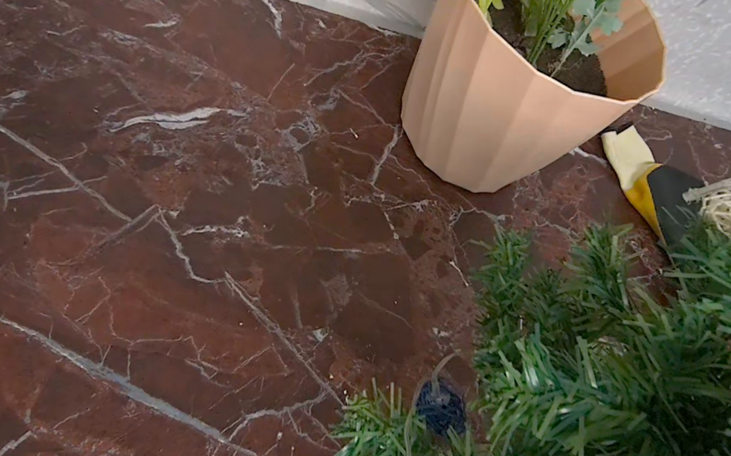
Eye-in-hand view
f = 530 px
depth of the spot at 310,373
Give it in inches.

Approximately 17.0 in

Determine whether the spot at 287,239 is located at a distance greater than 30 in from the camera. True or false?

False

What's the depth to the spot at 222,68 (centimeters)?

Approximately 51.9 cm

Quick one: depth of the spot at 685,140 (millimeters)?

Approximately 739 mm

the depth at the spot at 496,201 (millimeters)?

Approximately 574 mm

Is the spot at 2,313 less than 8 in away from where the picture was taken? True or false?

False

